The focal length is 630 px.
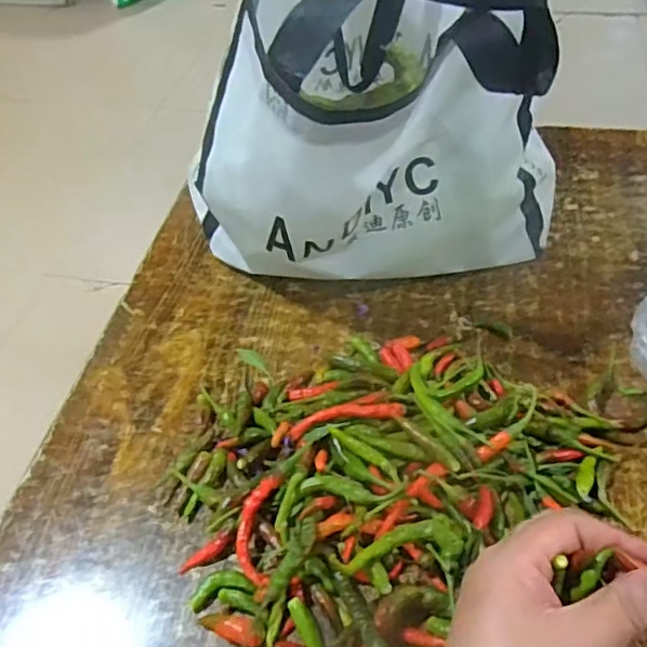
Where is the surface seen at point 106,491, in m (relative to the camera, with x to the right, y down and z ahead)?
(-0.148, 0.115, 0.431)

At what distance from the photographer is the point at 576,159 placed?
621 millimetres

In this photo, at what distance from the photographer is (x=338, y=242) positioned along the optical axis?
0.46 m

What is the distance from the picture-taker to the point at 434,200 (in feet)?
1.52

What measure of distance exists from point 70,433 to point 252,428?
0.14 m

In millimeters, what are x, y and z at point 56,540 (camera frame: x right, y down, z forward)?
(-174, 142, 412)

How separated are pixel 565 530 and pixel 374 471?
0.14 meters

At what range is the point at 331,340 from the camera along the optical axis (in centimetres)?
49.9

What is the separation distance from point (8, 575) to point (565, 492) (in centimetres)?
35.3

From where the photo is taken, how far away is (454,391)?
1.435 feet

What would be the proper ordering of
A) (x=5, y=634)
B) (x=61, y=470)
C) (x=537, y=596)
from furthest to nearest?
(x=61, y=470) > (x=5, y=634) > (x=537, y=596)

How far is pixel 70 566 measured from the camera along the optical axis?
40.1 centimetres

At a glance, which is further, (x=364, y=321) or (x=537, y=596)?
(x=364, y=321)

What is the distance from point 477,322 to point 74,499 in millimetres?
328

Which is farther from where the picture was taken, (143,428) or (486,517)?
(143,428)

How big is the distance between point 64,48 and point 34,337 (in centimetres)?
116.4

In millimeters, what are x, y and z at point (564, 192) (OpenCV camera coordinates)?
(227, -124, 596)

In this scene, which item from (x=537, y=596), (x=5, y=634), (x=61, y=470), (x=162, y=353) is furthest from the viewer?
(x=162, y=353)

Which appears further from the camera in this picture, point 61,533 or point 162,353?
point 162,353

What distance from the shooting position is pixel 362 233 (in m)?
0.47

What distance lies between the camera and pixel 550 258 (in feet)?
1.79

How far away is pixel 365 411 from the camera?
423 millimetres

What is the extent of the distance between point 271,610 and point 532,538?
16.5cm
